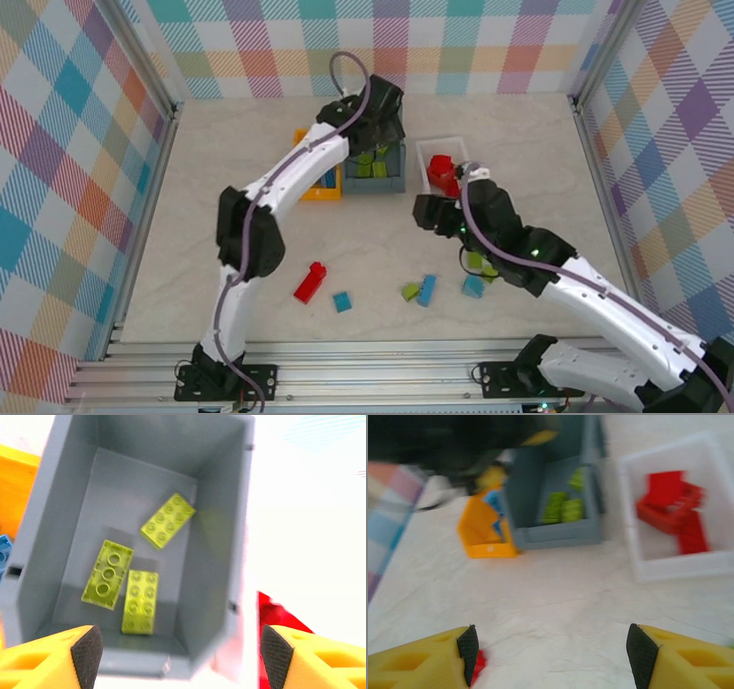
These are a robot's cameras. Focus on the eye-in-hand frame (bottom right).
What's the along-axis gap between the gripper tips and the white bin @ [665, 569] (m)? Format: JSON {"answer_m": 0.173}
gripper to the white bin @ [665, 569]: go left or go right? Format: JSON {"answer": "right"}
